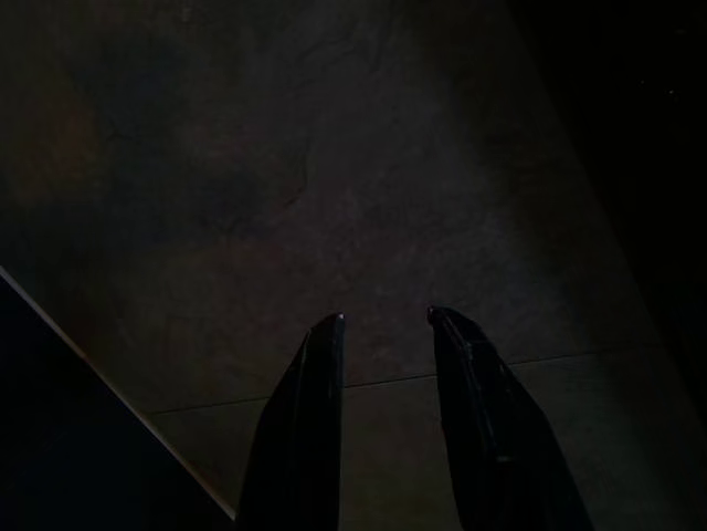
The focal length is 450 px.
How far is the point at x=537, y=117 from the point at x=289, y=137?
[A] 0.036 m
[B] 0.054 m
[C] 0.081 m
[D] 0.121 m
D
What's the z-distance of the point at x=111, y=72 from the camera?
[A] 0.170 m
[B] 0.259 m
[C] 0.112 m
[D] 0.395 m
B
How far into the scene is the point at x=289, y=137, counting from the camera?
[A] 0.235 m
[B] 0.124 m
A
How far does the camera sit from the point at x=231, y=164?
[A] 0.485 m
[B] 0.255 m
B
